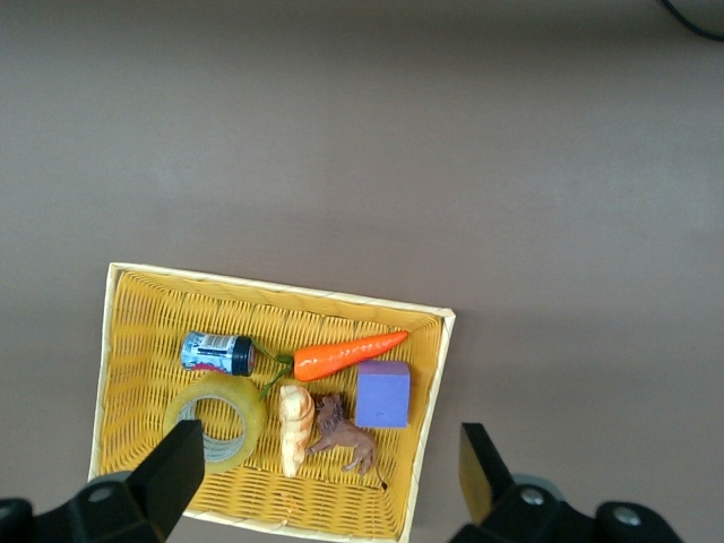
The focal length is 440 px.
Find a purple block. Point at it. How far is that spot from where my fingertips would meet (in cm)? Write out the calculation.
Where the fingertips would meet: at (336, 432), depth ~ 16.4 cm
Purple block: at (382, 381), depth ~ 49.2 cm
Forward = object depth - fingertip depth = 49.2 - 16.4 = 32.8 cm
Right of the fingertips ~ 3.1 cm
Down from the fingertips ~ 6.2 cm
Distance = sqrt(forward**2 + right**2 + down**2) = sqrt(32.8**2 + 3.1**2 + 6.2**2) = 33.5 cm
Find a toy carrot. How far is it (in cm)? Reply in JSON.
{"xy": [312, 362], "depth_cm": 51.8}
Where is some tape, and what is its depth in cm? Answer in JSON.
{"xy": [224, 455], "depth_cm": 52.9}
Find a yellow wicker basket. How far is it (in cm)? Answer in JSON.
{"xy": [154, 304], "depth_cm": 54.5}
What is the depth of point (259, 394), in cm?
54.6
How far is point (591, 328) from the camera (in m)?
0.549
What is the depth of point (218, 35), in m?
0.528
